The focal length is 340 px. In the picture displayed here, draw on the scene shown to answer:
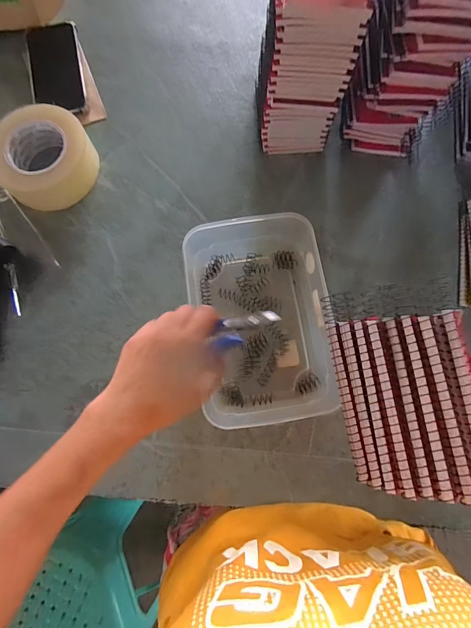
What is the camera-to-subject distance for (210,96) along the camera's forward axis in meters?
0.534

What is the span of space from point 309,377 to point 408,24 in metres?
0.392

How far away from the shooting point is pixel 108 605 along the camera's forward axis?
0.620m

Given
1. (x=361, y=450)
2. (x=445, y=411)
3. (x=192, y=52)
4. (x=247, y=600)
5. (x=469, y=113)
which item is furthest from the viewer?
(x=192, y=52)

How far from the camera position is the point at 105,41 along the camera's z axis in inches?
21.59

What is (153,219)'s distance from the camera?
1.577 feet

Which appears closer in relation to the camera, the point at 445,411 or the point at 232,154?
the point at 445,411

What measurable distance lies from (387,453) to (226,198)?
0.376 metres

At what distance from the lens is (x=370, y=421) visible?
0.266 m

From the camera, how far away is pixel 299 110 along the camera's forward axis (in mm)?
420

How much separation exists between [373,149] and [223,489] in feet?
1.671

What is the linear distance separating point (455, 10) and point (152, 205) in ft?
1.298

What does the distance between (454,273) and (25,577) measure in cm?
54.5

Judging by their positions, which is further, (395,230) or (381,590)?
(395,230)

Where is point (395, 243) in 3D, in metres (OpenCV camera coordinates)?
(0.223, -0.099, 0.474)

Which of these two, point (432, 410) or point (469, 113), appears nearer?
point (432, 410)

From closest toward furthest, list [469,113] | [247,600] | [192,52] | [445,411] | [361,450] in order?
[247,600], [445,411], [361,450], [469,113], [192,52]

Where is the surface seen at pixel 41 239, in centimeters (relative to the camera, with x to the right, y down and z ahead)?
(-27.4, -10.6, 47.3)

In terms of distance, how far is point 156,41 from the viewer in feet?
1.829

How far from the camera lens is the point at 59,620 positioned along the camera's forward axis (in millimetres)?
608

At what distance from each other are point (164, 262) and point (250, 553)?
0.343m

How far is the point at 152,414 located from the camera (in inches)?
10.19

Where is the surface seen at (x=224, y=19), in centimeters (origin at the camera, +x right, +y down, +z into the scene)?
(-2.0, -50.5, 57.1)
